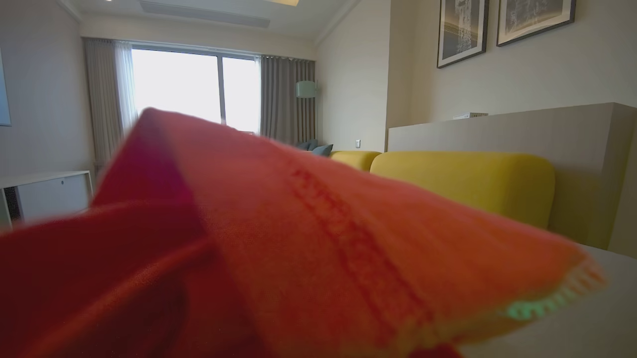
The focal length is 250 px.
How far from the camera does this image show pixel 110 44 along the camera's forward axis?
2.89 metres

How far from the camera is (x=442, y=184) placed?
1220 millimetres

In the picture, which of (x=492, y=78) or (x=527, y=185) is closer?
(x=527, y=185)

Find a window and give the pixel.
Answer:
[198,84]

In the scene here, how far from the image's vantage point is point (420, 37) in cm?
217.5

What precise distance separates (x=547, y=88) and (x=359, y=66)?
1.69 meters

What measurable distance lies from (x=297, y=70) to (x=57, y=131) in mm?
2872

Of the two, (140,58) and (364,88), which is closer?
(364,88)

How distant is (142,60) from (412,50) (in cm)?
337.5

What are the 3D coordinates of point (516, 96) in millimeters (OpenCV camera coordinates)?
(1203, -491, 1457)

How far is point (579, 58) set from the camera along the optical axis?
1.17 meters

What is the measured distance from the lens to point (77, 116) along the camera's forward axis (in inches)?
102.95

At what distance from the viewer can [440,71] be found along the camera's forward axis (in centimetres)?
198.7

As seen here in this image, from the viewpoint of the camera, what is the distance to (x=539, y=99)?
52.86 inches

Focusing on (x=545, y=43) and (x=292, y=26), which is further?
(x=292, y=26)

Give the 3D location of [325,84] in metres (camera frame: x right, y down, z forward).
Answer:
(0.110, -1.321, 3.469)

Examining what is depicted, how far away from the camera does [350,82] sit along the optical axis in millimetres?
2807

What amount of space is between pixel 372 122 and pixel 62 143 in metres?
3.07
